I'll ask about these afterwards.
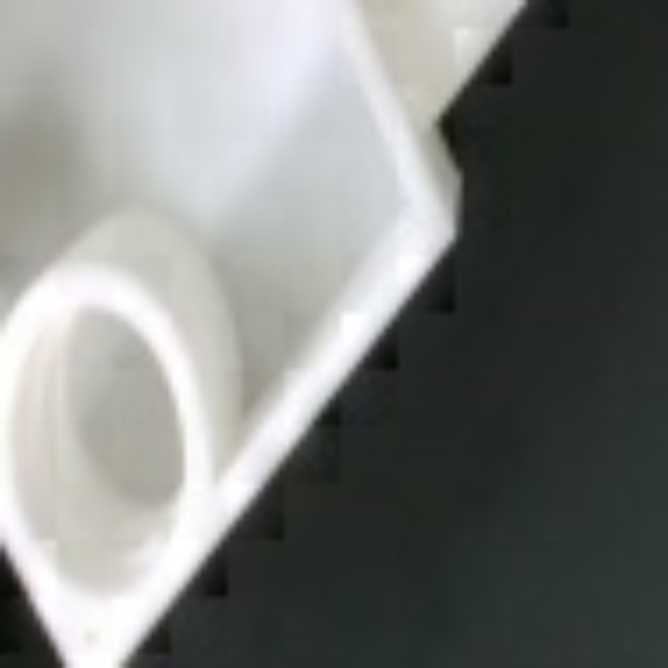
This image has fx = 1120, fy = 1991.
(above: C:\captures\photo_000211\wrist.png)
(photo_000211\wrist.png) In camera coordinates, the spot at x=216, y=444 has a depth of 18 cm.
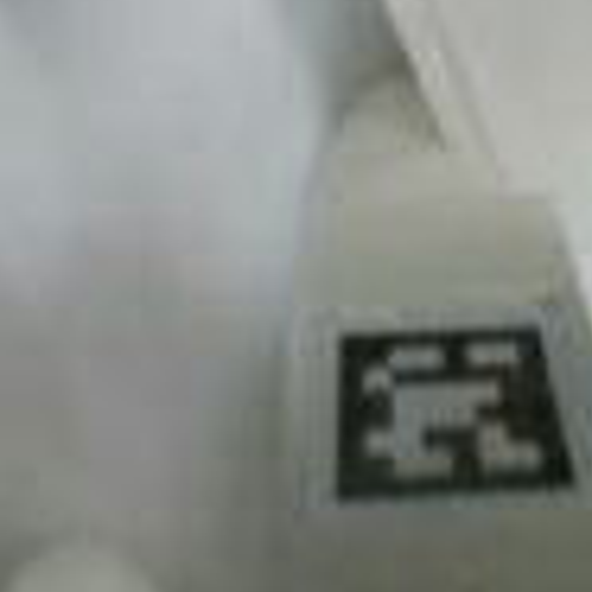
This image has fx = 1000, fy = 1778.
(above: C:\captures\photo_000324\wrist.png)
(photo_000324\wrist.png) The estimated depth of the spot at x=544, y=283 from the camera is 10 cm.
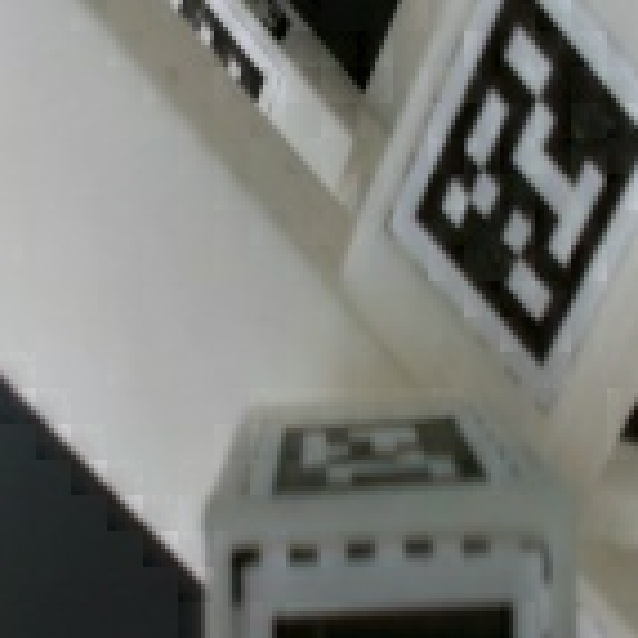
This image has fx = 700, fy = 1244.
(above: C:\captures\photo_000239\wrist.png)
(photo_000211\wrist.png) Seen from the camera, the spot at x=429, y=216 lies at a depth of 16 cm.
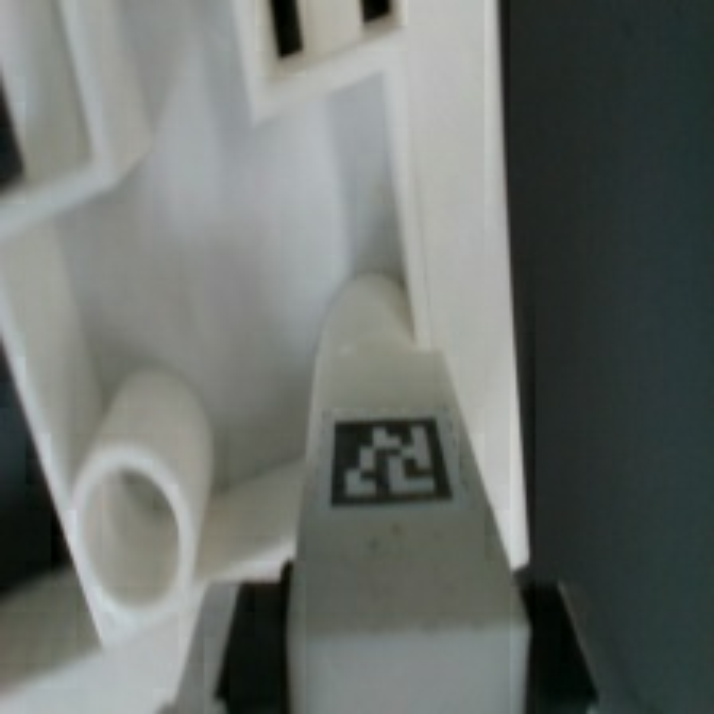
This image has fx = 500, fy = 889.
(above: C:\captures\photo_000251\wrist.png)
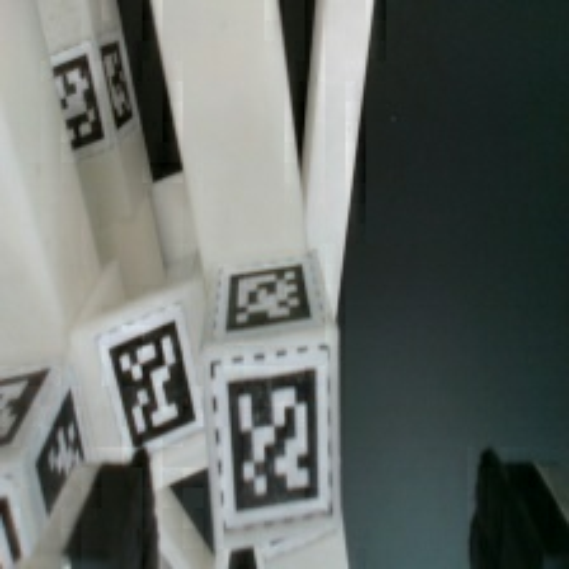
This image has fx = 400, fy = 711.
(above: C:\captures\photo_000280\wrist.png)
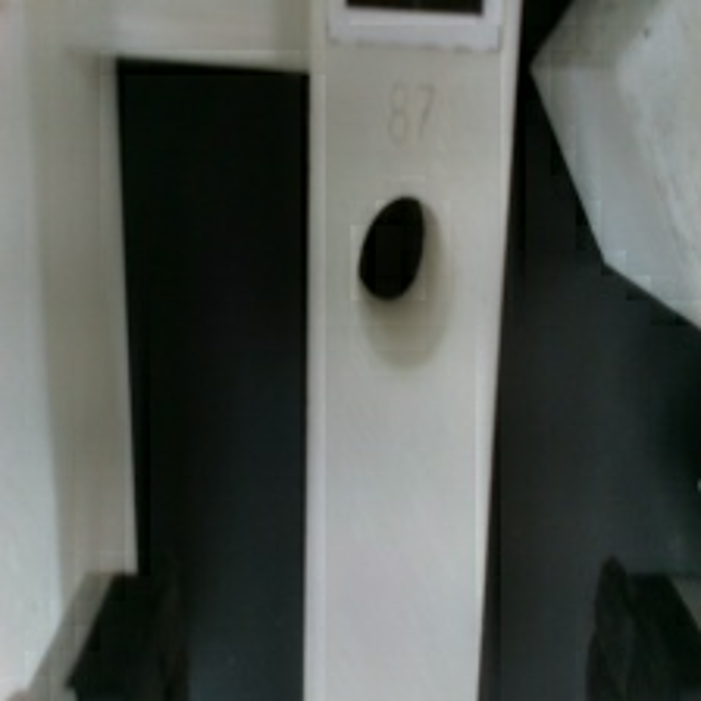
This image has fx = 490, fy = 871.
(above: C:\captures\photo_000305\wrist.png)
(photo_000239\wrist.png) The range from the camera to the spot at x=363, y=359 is 8 cm.
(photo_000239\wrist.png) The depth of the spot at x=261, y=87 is 15 cm.
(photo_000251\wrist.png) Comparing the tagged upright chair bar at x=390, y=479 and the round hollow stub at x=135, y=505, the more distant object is the round hollow stub.
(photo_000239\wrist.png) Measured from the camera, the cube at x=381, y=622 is 5 cm away.
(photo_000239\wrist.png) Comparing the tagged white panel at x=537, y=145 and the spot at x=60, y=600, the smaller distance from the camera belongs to the tagged white panel at x=537, y=145.
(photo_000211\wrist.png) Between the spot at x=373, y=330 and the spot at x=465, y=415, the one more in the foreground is the spot at x=373, y=330.
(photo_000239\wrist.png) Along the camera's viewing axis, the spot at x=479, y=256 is 8 cm out.
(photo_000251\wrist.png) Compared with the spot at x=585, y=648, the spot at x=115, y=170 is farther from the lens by 5 cm.
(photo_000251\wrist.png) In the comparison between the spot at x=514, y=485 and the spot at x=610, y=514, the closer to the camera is the spot at x=514, y=485.
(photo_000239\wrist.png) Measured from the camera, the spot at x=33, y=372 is 9 cm away.
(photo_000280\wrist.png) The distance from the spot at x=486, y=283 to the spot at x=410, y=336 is 4 cm.
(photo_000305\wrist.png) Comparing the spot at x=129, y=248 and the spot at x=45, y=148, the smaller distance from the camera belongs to the spot at x=45, y=148.
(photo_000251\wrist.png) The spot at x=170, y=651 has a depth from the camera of 15 cm.
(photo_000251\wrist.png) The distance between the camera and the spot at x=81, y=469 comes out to 14 cm.
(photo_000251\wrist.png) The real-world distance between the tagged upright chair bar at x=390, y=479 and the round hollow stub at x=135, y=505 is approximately 11 cm.
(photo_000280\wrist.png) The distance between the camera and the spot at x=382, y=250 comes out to 22 cm.
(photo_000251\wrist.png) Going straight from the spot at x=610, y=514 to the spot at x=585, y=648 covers 12 cm.
